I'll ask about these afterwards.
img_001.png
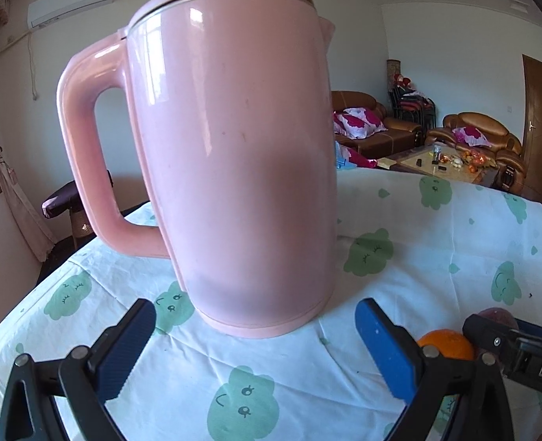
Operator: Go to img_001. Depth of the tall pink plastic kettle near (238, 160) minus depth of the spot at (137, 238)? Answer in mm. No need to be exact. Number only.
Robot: -56
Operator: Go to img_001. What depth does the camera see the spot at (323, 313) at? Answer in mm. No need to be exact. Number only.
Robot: 183
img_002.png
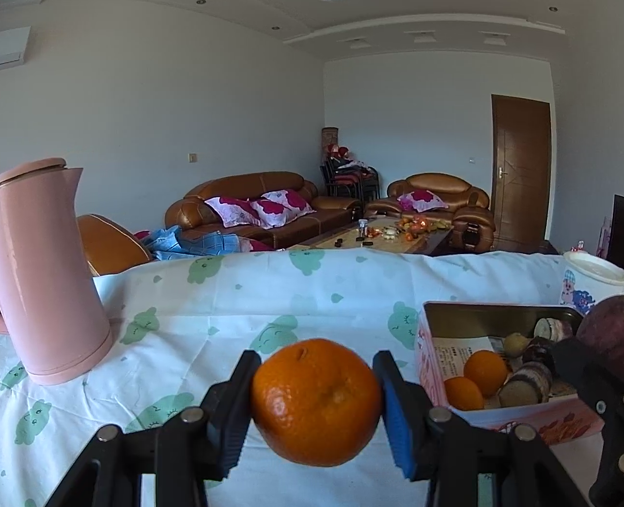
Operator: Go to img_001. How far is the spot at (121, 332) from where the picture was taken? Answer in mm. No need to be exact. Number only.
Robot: 70
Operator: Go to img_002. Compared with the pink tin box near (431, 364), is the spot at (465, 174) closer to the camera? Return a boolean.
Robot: false
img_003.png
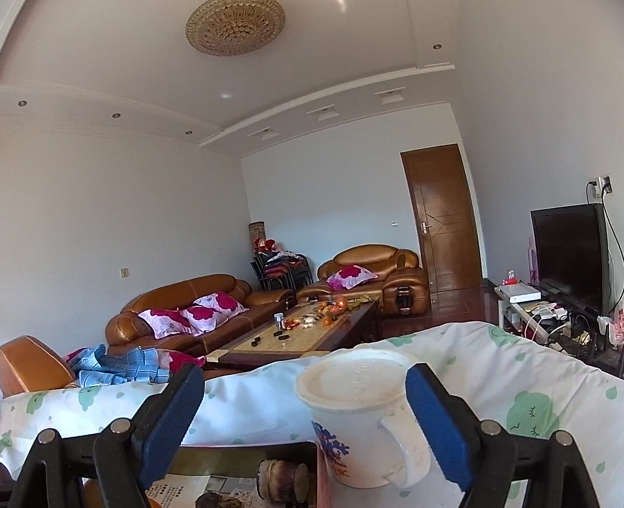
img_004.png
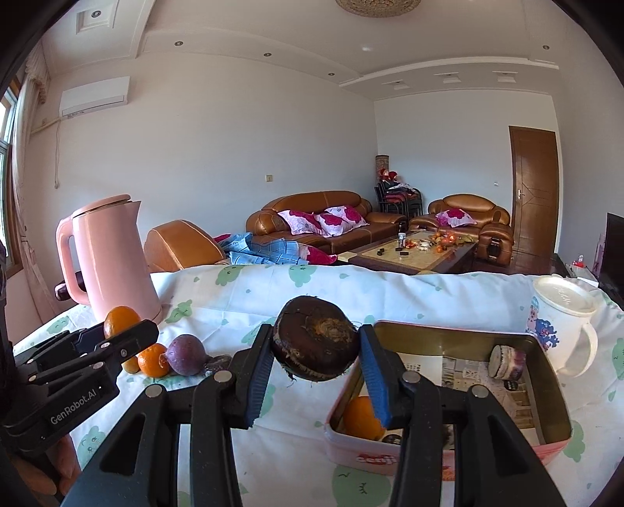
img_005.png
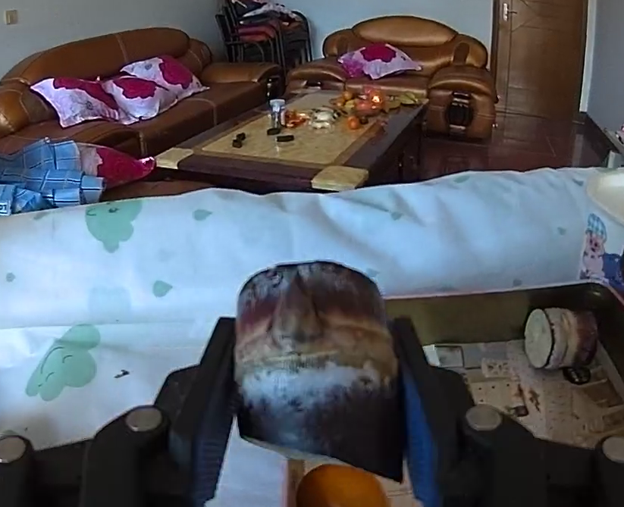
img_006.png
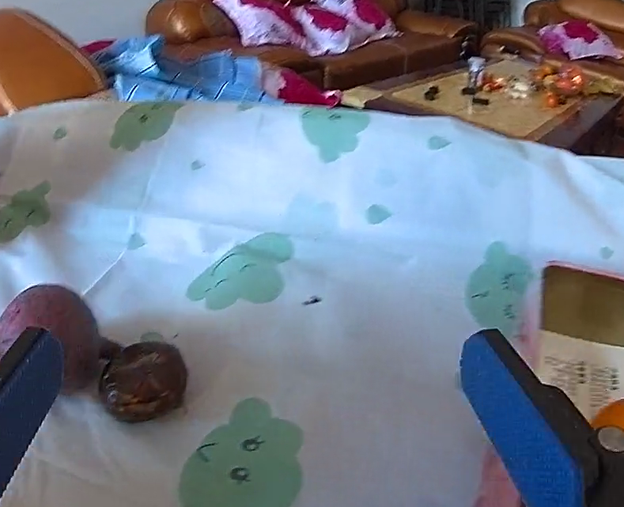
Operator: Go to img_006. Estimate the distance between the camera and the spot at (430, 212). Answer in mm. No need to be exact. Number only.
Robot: 277
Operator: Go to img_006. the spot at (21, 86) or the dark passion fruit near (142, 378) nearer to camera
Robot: dark passion fruit near (142, 378)
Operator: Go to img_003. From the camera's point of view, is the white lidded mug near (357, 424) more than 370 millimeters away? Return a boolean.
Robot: false
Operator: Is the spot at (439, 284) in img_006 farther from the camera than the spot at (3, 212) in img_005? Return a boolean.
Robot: false
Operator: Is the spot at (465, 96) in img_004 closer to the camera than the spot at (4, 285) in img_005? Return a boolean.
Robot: false
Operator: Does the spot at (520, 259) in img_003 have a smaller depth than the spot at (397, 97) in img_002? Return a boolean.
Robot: true
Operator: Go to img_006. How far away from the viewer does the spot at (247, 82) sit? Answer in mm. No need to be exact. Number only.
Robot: 1406
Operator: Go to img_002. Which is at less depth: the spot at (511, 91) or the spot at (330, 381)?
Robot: spot at (330, 381)
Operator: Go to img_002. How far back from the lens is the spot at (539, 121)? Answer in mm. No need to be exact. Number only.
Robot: 2924
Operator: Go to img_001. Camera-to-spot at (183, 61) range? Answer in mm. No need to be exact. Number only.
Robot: 86
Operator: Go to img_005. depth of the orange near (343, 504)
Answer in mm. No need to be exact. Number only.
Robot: 160
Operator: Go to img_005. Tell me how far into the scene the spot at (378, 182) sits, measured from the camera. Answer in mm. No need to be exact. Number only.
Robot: 1615
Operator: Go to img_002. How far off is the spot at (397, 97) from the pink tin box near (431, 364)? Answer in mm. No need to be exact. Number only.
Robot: 4569
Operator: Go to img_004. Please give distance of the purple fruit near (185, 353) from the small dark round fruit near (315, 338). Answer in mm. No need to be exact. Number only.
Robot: 197
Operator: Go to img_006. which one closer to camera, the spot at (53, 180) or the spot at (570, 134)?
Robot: spot at (53, 180)
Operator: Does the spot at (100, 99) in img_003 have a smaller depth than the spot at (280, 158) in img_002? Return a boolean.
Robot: true
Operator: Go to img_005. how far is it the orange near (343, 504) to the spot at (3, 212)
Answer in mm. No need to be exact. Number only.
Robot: 1035
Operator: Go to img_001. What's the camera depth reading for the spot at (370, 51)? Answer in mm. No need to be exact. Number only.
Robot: 2975
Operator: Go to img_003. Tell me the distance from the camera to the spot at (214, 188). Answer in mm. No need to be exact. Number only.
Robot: 4143
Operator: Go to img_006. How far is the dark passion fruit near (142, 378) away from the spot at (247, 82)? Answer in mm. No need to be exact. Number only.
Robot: 1358
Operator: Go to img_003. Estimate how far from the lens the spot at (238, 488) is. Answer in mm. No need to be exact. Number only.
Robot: 185
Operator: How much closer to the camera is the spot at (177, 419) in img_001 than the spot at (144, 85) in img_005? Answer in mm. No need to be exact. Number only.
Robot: 2353
